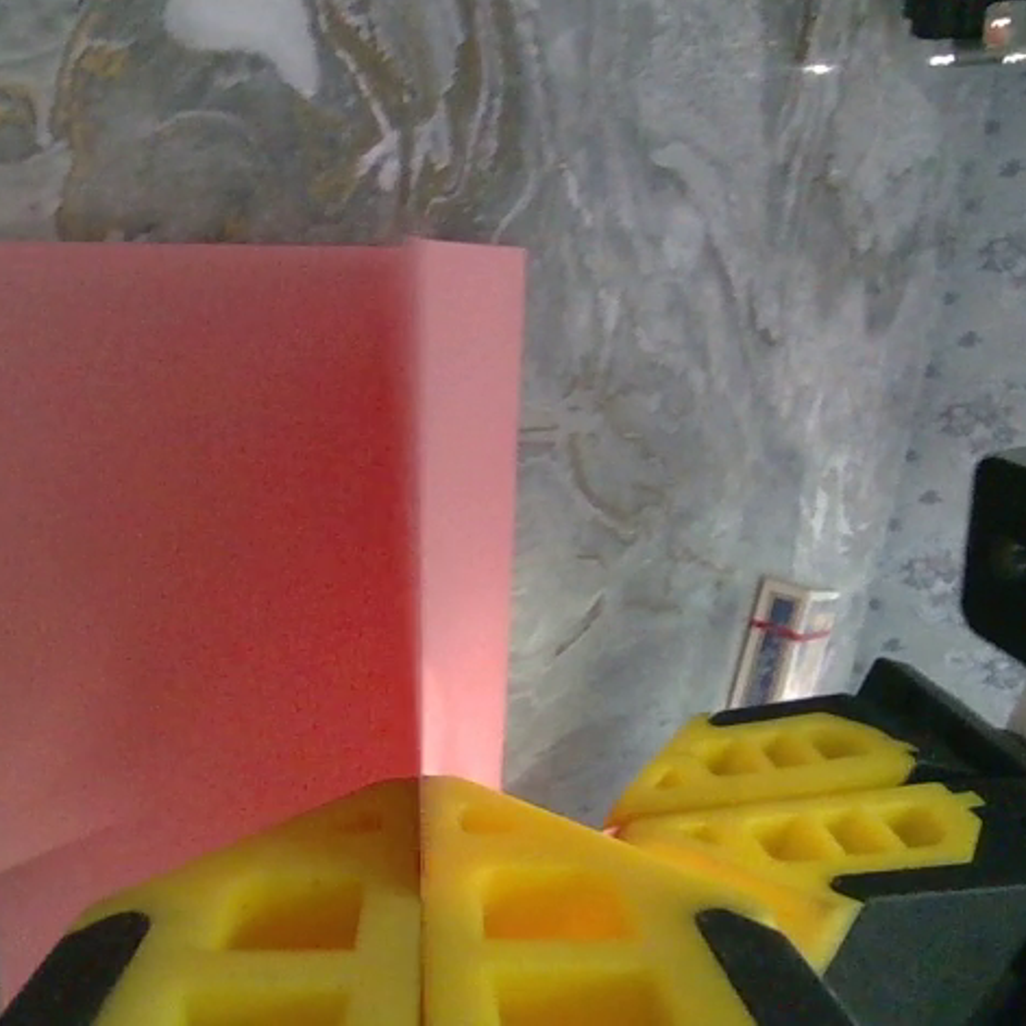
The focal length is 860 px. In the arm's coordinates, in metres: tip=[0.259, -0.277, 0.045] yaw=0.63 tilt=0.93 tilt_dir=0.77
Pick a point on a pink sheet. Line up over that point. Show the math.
Pink sheet: pixel (175, 547)
Going straight down, the gripper lands at: (256, 743)
Error right in the picture ≈ -0.007 m
Error up in the picture ≈ 0.029 m
Picture right, in the arm's axes = (cos(yaw), sin(yaw)) = (cos(0.63), sin(0.63)) = (0.808, 0.589)
Picture up, in the arm's axes = (-sin(yaw), cos(yaw)) = (-0.589, 0.808)
Move = error right * picture right + error up * picture up = -0.007 * (0.808, 0.589) + 0.029 * (-0.589, 0.808) = (-0.023, 0.019) m
Goal = tip + move = (0.259, -0.277) + (-0.023, 0.019) = (0.236, -0.258) m
Length of the move = sqrt((-0.023)^2 + 0.019^2) = 0.030 m
Lined up before the move (within 0.02 m)? 0.030 >= 0.02, so no
